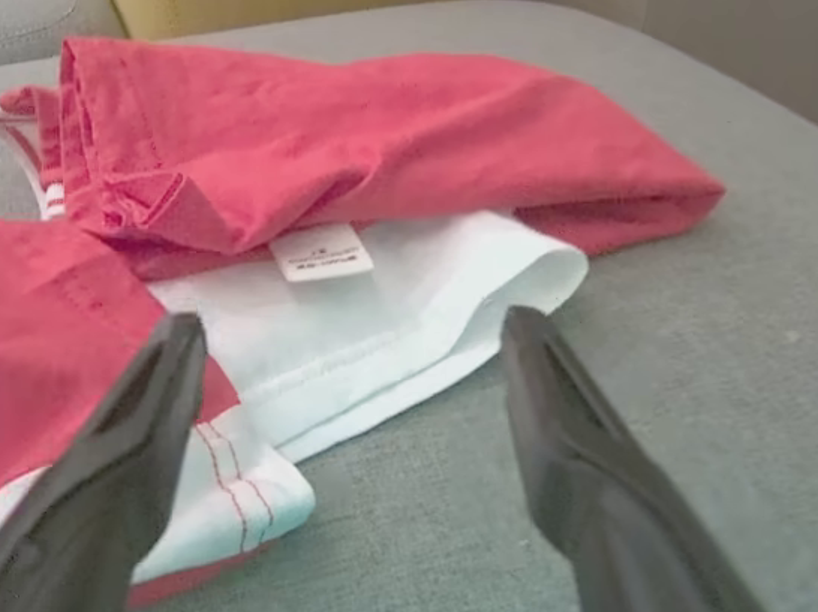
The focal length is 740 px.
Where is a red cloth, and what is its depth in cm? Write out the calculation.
Location: (216, 145)
Opposite edges: (34, 155), (721, 185)
Span in pixels = √((721 - 34)² + (185 - 155)²) = 688 px
True span ≈ 23.4 cm
Depth = focal length × true span / span in pixels = 740 × 23.4 / 688 = 25.2 cm
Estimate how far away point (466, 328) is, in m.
0.20
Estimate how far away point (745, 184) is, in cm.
28.3
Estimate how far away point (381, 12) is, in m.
0.49
